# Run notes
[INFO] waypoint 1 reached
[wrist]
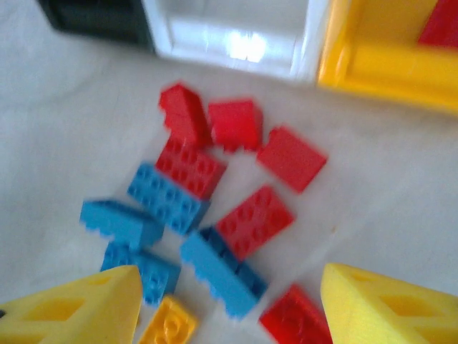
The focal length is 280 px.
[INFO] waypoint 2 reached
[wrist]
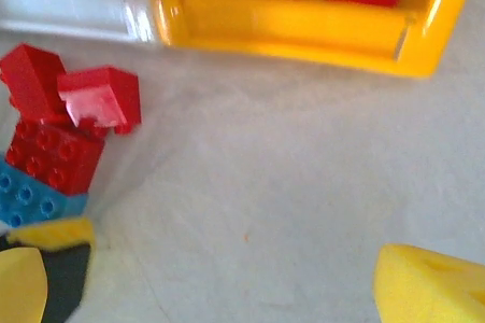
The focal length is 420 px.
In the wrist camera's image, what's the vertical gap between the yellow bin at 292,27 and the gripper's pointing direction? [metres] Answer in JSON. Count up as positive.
{"up_m": 0.025}
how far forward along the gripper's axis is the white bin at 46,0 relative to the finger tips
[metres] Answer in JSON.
{"result_m": 0.146}
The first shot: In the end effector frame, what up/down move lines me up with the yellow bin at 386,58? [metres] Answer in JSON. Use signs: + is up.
{"up_m": 0.062}
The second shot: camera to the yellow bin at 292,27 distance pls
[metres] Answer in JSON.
{"result_m": 0.178}
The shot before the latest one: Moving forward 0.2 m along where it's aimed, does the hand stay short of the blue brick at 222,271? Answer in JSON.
{"result": false}
